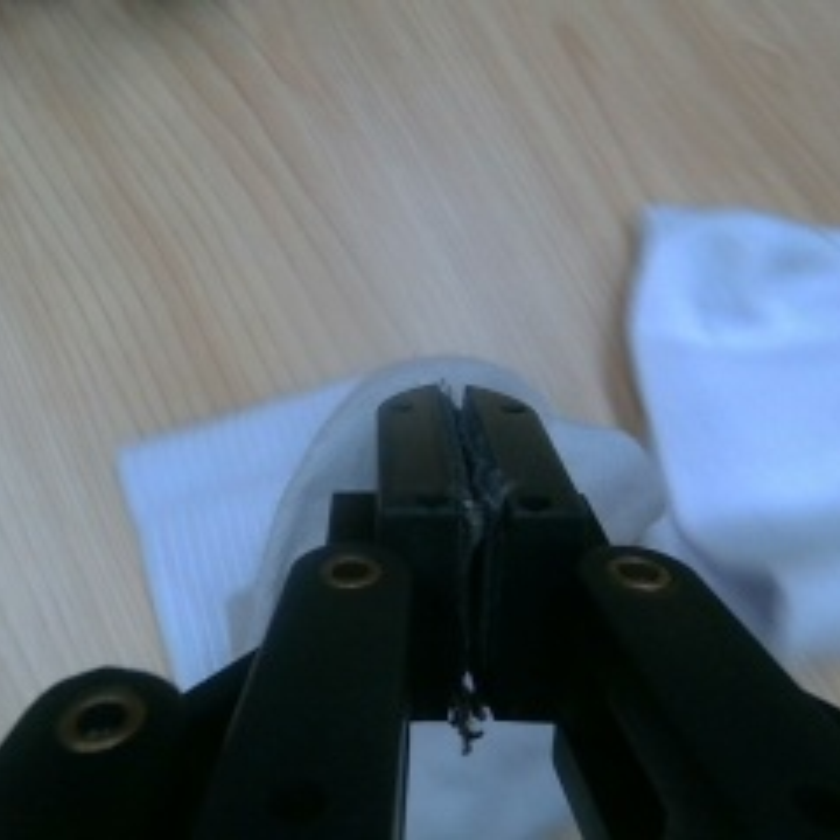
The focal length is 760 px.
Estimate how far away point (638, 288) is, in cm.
20.6
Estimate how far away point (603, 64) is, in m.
0.243
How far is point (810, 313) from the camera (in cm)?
20.6
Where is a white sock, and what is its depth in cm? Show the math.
Pixel: (834, 519)
Edges: (817, 228), (838, 651)
Span in the image = sqrt((838 - 817)^2 + (651 - 228)^2) = 424 px
Physical span: about 11.1 cm
Distance = focal length * physical span / span in the image = 760 * 11.1 / 424 = 19.9 cm
